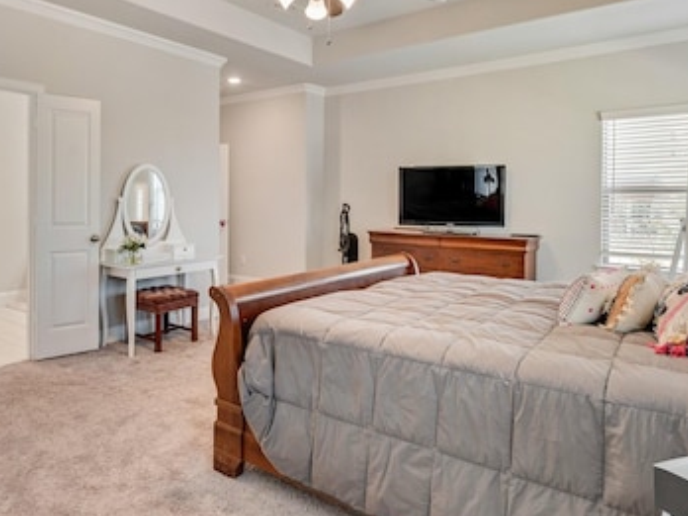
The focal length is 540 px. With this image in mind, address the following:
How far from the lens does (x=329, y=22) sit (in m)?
4.86

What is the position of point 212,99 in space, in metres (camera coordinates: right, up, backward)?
(-1.37, 1.64, -5.34)

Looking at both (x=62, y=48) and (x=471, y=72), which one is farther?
(x=471, y=72)

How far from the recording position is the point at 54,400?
3.38 m

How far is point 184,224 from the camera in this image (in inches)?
208

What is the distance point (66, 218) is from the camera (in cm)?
418

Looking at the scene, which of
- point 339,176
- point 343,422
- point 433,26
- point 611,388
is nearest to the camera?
point 611,388

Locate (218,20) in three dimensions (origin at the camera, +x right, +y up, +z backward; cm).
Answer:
(-111, 208, -446)

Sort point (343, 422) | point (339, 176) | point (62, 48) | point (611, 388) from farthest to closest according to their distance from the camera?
point (339, 176) → point (62, 48) → point (343, 422) → point (611, 388)

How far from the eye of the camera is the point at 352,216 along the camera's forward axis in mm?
6678

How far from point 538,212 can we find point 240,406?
12.8 ft

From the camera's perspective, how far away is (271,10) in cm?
473

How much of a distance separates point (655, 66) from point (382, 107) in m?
2.74

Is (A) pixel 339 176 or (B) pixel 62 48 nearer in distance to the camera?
(B) pixel 62 48

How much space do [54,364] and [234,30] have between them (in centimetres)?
314

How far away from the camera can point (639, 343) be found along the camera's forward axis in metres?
2.12

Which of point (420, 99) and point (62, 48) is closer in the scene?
point (62, 48)

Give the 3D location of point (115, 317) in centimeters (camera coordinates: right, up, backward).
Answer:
(-203, -50, -471)

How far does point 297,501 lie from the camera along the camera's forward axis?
2.43 metres

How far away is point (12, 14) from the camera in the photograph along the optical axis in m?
3.65

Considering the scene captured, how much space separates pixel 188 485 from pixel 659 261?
4341mm

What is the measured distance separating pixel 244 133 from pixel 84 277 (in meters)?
3.45

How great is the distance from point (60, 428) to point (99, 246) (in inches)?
72.8
